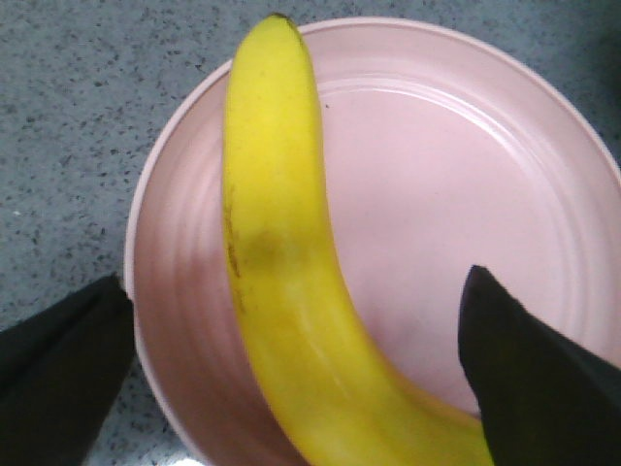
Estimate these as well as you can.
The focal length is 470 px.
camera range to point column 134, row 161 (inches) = 8
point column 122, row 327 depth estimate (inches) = 4
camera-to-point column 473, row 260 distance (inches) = 8
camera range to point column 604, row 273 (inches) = 8
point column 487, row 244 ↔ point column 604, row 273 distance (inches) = 2
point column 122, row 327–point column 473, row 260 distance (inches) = 6
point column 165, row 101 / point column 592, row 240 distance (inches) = 8
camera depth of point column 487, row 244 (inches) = 8
